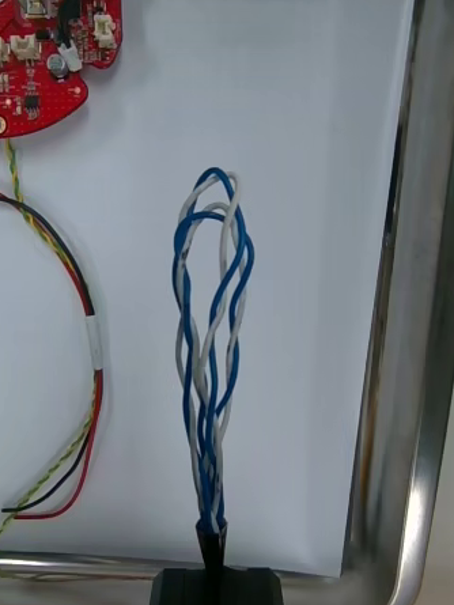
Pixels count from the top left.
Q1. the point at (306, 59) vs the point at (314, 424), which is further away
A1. the point at (314, 424)

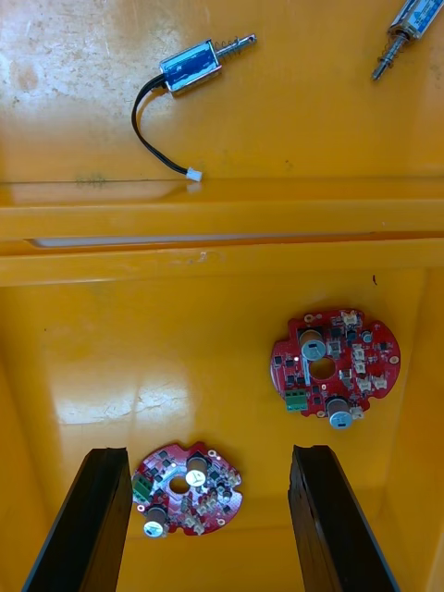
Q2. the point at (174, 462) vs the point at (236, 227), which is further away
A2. the point at (174, 462)

